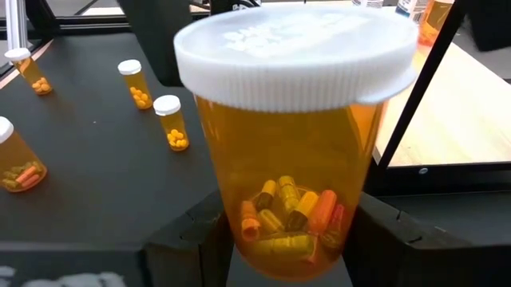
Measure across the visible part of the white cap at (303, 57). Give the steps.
True size ≈ 4.2 cm
Edge pixels: (177, 63), (413, 53)
Apparent size = √((413 − 177)² + (63 − 53)²) = 236 px
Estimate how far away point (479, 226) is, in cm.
23.1
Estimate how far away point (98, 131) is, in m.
0.326
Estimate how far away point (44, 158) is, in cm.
29.4
